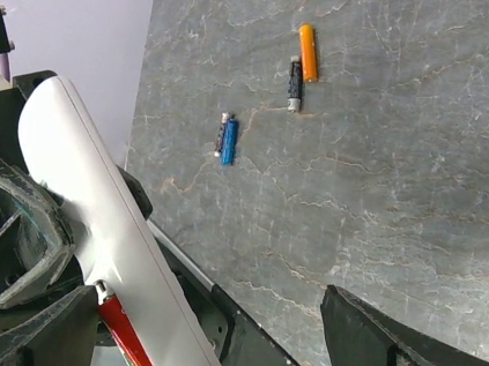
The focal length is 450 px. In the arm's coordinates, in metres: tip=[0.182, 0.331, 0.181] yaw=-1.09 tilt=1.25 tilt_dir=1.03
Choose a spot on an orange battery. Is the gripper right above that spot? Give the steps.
Orange battery: pixel (309, 67)
Going straight down, the gripper lands at: (209, 296)
Gap right in the image ≈ -0.110 m (measured in the arm's xy plane; from this camera angle, the point appears right of the landing spot)
Gap up in the image ≈ 0.160 m
Image right, in the arm's axes = (cos(yaw), sin(yaw)) = (cos(-1.09), sin(-1.09)) = (0.462, -0.887)
Image up, in the arm's axes = (-sin(yaw), cos(yaw)) = (0.887, 0.462)
Move = gap right × image right + gap up × image up = -0.110 × (0.462, -0.887) + 0.160 × (0.887, 0.462) = (0.091, 0.171) m
Target = tip + move = (0.182, 0.331) + (0.091, 0.171) = (0.273, 0.502) m
Length of the move = √(0.091² + 0.171²) = 0.194 m
Lined up (within 0.02 m)? 0.194 ≥ 0.02, so no
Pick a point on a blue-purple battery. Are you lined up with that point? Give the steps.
Blue-purple battery: pixel (232, 125)
Going straight down, the gripper lands at: (209, 296)
Gap right in the image ≈ -0.213 m (measured in the arm's xy plane; from this camera angle, the point appears right of the landing spot)
Gap up in the image ≈ 0.145 m
Image right, in the arm's axes = (cos(yaw), sin(yaw)) = (cos(-1.09), sin(-1.09)) = (0.462, -0.887)
Image up, in the arm's axes = (-sin(yaw), cos(yaw)) = (0.887, 0.462)
Move = gap right × image right + gap up × image up = -0.213 × (0.462, -0.887) + 0.145 × (0.887, 0.462) = (0.030, 0.256) m
Target = tip + move = (0.182, 0.331) + (0.030, 0.256) = (0.212, 0.587) m
Length of the move = √(0.030² + 0.256²) = 0.258 m
Lined up (within 0.02 m)? 0.258 ≥ 0.02, so no
